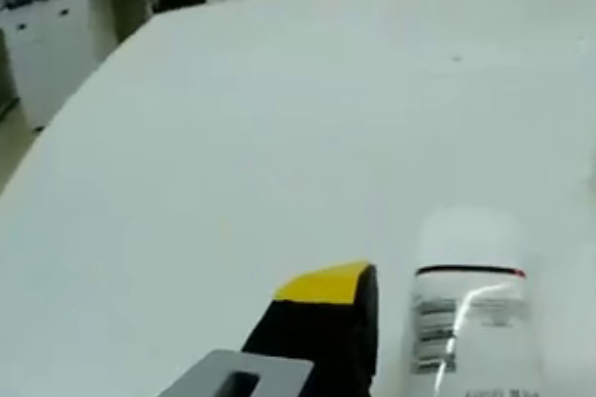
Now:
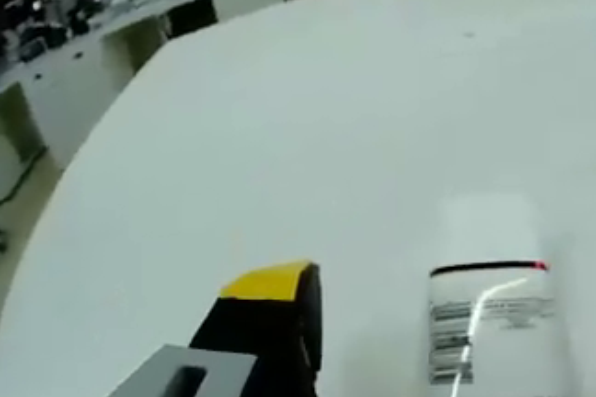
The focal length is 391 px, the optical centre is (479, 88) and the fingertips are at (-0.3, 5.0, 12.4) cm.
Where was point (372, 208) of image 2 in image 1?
[357, 207]
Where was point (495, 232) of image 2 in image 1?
[477, 242]
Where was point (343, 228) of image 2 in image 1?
[327, 224]
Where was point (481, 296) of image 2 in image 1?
[466, 295]
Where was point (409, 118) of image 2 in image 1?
[395, 127]
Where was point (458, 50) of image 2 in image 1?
[446, 70]
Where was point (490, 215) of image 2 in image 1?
[475, 225]
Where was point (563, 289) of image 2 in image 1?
[536, 301]
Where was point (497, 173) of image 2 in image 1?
[477, 188]
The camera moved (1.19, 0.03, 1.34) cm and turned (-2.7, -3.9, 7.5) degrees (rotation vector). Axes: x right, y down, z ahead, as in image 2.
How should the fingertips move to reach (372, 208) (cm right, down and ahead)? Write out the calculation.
Same point in image 1: (357, 207)
Lens distortion: small
Without the rotation = (357, 207) rotated by (2.7, 3.9, -7.5) degrees = (402, 198)
Disparity in x = 402 − 372 = 30 px
Pixels from centre = 402 − 479 = -77 px
Depth = (focal length × move right − pixels from centre × move ahead) / disparity = (391 × 1.19 − (-77) × 1.34) / 30 = (465.29 − (-103.18)) / 30 = 568.47 / 30 = 18.9 cm
Right of the camera ≈ -5.5 cm
Down from the camera ≈ 6.2 cm
Offset = (right, down, depth) − fingertips = (-5.5, 6.2, 18.9) − (-0.3, 5.0, 12.4) = (-5.2, 1.2, 6.5) cm
Between the fingers? no
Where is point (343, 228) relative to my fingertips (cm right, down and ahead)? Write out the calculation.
Same point in image 1: (327, 224)
Lens distortion: large, but it mostly cancels out here
Without the rotation = (327, 224) rotated by (2.7, 3.9, -7.5) degrees = (376, 217)
Disparity in x = 376 − 343 = 33 px
Pixels from centre = 376 − 479 = -103 px
Depth = (focal length × move right − pixels from centre × move ahead) / disparity = (391 × 1.19 − (-103) × 1.34) / 33 = (465.29 − (-138.02)) / 33 = 603.31 / 33 = 18.3 cm
Right of the camera ≈ -7.0 cm
Down from the camera ≈ 7.2 cm
Offset = (right, down, depth) − fingertips = (-7.0, 7.2, 18.3) − (-0.3, 5.0, 12.4) = (-6.7, 2.2, 5.9) cm
Between the fingers? no
